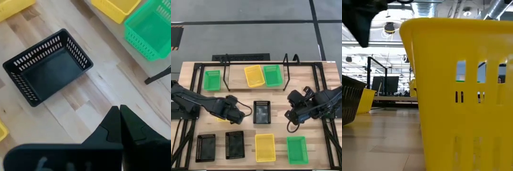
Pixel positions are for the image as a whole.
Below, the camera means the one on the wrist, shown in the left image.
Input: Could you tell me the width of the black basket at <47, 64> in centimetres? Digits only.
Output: 15.5
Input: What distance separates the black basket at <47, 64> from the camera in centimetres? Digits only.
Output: 37.8
